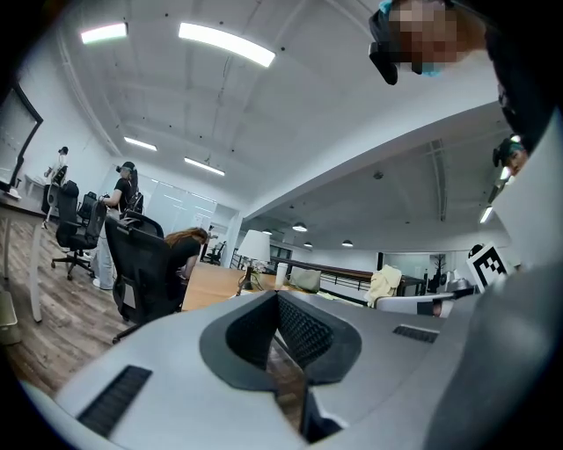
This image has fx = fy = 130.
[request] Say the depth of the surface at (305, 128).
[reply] 2.47 m
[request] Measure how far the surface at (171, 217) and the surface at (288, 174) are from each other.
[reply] 3.79 m
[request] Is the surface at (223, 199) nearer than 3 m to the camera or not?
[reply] no
